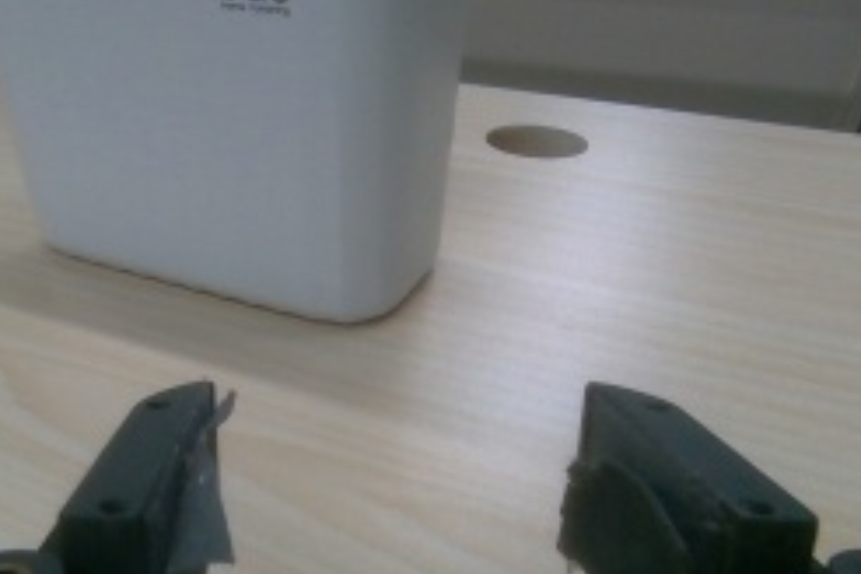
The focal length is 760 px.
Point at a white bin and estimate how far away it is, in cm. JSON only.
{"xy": [232, 92], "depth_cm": 20.7}
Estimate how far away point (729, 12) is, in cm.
123.2
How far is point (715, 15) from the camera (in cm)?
124.5
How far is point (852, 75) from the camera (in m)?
1.213
